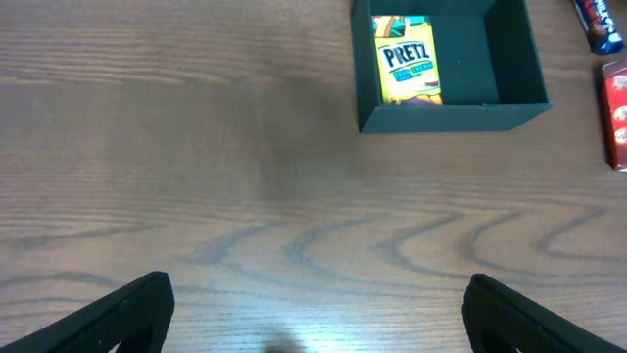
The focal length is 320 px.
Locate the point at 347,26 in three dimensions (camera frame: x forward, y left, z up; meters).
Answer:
(0.441, -0.045, 0.208)

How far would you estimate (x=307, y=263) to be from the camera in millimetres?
364

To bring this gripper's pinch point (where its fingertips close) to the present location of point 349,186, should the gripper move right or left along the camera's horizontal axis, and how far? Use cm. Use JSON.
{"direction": "right", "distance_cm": 4.2}

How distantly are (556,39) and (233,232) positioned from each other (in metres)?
0.53

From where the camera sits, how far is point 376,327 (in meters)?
0.35

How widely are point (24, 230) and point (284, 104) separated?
330 millimetres

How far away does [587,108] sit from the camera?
1.429ft

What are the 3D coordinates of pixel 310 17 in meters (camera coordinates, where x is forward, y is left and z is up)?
(0.440, 0.007, 0.221)

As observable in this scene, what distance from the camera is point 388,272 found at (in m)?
0.37

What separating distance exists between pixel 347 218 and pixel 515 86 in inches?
10.56

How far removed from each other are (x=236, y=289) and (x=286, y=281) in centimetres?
5.6

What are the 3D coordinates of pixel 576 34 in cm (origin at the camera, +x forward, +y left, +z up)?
(46.3, -38.5, 20.9)

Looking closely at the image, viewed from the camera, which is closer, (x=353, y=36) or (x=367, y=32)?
(x=367, y=32)

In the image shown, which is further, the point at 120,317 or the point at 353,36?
the point at 353,36

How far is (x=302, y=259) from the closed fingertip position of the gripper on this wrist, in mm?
277

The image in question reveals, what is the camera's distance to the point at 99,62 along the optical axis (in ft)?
1.33

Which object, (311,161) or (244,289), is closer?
(244,289)

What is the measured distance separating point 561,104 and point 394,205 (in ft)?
0.93

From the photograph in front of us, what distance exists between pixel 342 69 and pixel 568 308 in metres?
0.40

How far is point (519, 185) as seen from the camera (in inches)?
15.87

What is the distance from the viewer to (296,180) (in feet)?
1.27

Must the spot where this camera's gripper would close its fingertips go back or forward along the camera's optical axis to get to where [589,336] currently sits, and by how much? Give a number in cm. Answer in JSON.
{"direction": "back", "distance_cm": 3.6}

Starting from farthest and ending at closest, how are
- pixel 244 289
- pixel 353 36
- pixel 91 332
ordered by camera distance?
pixel 353 36
pixel 244 289
pixel 91 332

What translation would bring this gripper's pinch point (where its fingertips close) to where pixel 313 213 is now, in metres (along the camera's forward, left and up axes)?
(0.283, 0.000, -0.010)

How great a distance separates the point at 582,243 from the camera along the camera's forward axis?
39.1 cm

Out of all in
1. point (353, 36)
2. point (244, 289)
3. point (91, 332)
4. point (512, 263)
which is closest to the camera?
point (91, 332)

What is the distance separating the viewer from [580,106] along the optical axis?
43.6 centimetres
